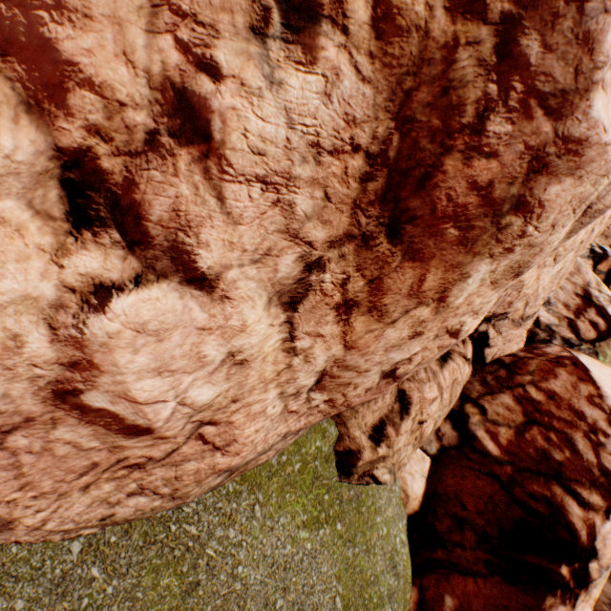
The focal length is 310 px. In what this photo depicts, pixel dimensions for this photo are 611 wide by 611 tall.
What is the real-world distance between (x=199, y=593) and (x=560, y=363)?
6.37 m

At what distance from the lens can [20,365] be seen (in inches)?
65.1

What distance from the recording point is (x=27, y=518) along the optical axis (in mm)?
2465

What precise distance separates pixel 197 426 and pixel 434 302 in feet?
7.02

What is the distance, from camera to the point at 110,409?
1.97m

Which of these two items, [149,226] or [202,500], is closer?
[149,226]

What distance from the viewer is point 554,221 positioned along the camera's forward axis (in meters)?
2.00

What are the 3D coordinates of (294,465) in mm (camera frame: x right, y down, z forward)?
(-127, 1855, 3543)

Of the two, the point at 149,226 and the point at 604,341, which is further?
the point at 604,341

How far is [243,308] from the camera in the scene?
1961 millimetres

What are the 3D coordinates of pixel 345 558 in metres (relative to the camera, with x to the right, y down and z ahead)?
(0.48, 3.08, 3.72)

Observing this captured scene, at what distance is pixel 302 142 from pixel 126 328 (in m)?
1.39

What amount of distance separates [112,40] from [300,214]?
1.20 meters

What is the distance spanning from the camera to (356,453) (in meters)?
3.73

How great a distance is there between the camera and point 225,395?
93.0 inches

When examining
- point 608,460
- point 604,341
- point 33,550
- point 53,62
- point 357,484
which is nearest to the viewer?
point 53,62

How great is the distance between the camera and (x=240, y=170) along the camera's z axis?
1627 millimetres

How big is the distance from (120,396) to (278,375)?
1.09m

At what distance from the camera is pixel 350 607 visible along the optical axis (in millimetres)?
3686

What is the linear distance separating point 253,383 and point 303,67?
2074mm

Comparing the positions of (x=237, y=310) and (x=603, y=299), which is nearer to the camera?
(x=237, y=310)

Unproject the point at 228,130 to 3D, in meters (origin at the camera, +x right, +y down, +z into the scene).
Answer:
(-0.39, -0.89, 1.55)

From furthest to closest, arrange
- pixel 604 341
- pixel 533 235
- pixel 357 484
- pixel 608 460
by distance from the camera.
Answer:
pixel 604 341 → pixel 608 460 → pixel 357 484 → pixel 533 235
